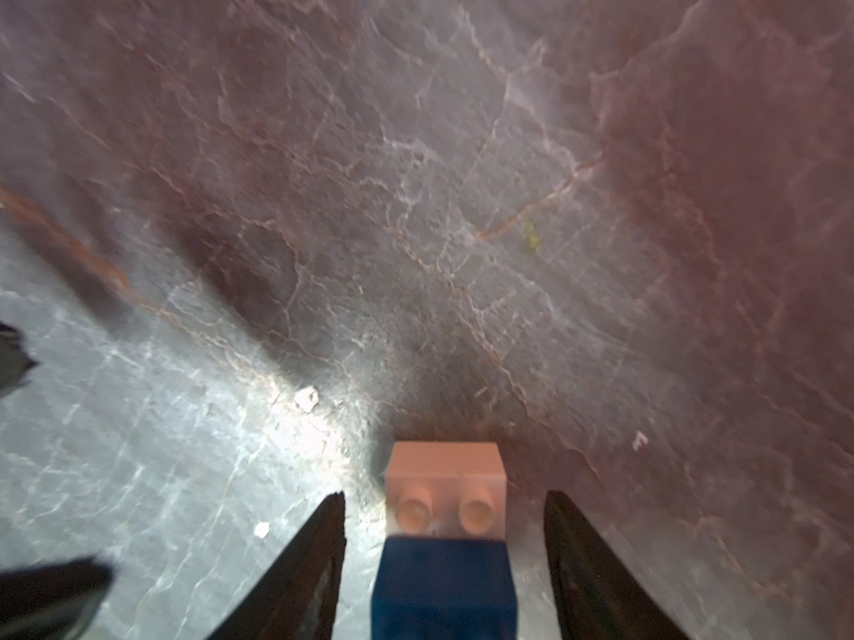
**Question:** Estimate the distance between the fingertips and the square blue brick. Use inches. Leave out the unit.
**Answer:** 0.7

